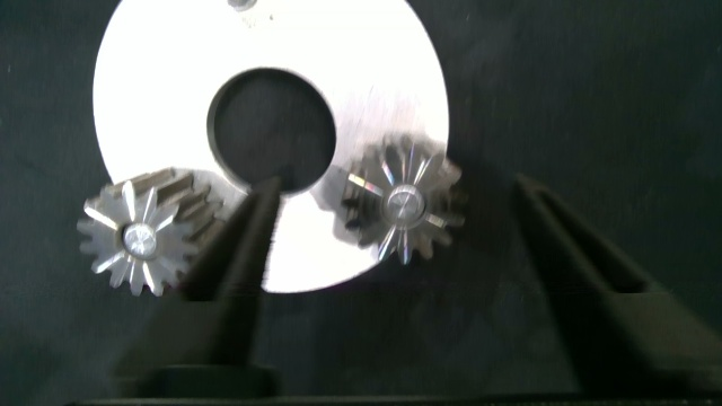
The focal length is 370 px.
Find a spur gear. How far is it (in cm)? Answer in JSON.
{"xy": [149, 226], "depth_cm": 12.4}
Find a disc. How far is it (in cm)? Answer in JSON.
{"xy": [182, 44], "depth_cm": 13.3}
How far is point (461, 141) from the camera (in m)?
0.15
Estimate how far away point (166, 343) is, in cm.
6.9
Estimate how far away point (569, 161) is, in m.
0.15
